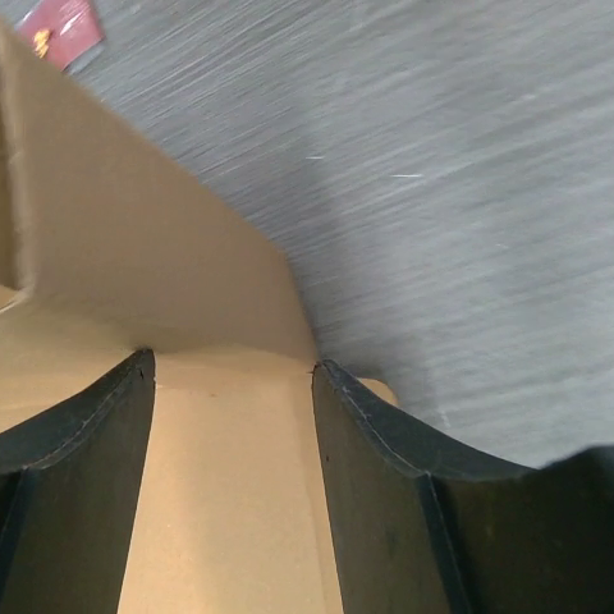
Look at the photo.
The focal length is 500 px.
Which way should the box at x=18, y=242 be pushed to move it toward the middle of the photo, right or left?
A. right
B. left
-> A.
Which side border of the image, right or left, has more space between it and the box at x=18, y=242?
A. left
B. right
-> B.
